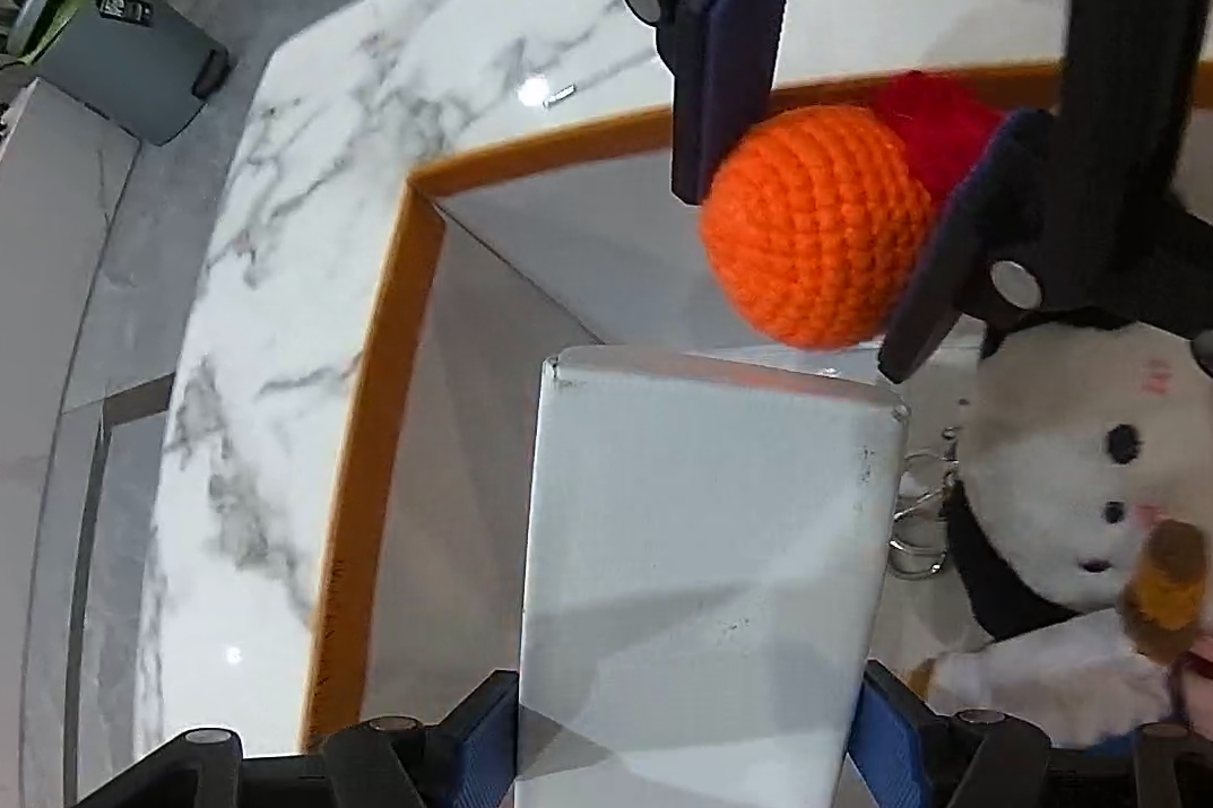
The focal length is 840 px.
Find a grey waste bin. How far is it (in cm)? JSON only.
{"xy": [123, 54], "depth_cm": 117.6}
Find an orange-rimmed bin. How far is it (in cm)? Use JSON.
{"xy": [372, 405], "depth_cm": 17.8}
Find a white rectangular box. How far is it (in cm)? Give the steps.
Location: (700, 620)
Endpoints: (520, 638), (863, 661)
Apparent size = √((863 − 520)² + (661 − 638)²) = 344 px
Real size ≈ 4.9 cm
Distance = focal length × real size ÷ apparent size = 840 × 4.9 ÷ 344 = 12.0 cm
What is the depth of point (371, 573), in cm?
17.7
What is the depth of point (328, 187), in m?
0.38
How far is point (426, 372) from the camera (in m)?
0.19
